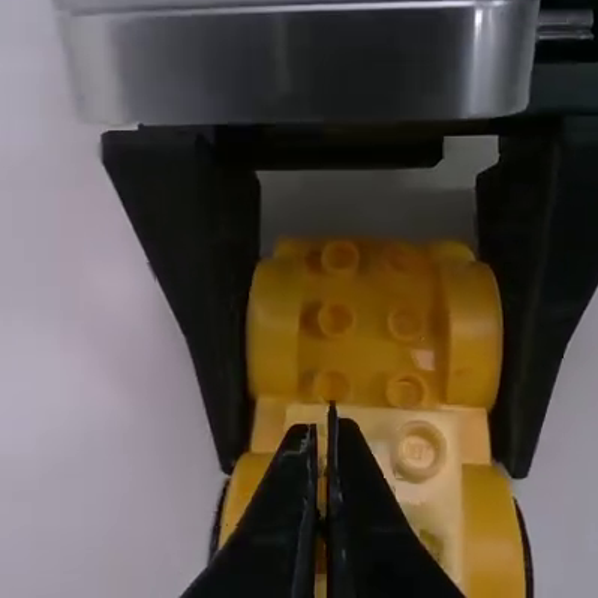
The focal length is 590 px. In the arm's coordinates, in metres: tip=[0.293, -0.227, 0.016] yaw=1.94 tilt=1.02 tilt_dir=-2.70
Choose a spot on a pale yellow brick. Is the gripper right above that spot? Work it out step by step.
Pale yellow brick: pixel (415, 444)
Going straight down, the gripper lands at: (343, 506)
Offset right in the image ≈ 0.017 m
Offset up in the image ≈ 0.006 m
Image right, in the arm's axes = (cos(yaw), sin(yaw)) = (cos(1.94), sin(1.94)) = (-0.361, 0.933)
Image up, in the arm's axes = (-sin(yaw), cos(yaw)) = (-0.933, -0.361)
Move = offset right × image right + offset up × image up = 0.017 × (-0.361, 0.933) + 0.006 × (-0.933, -0.361) = (-0.012, 0.014) m
New position = tip + move = (0.293, -0.227) + (-0.012, 0.014) = (0.281, -0.213) m
Length of the move = √((-0.012)² + 0.014²) = 0.018 m
Lined up (within 0.02 m)? 0.018 < 0.02, so yes
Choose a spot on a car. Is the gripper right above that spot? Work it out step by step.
Car: pixel (378, 340)
Going straight down, the gripper lands at: (343, 506)
Offset right in the image ≈ 0.012 m
Offset up in the image ≈ 0.030 m
Image right, in the arm's axes = (cos(yaw), sin(yaw)) = (cos(1.94), sin(1.94)) = (-0.361, 0.933)
Image up, in the arm's axes = (-sin(yaw), cos(yaw)) = (-0.933, -0.361)
Move = offset right × image right + offset up × image up = 0.012 × (-0.361, 0.933) + 0.030 × (-0.933, -0.361) = (-0.032, 0.000) m
New position = tip + move = (0.293, -0.227) + (-0.032, 0.000) = (0.261, -0.227) m
Length of the move = √((-0.032)² + 0.000²) = 0.032 m
Lined up (within 0.02 m)? 0.032 ≥ 0.02, so no
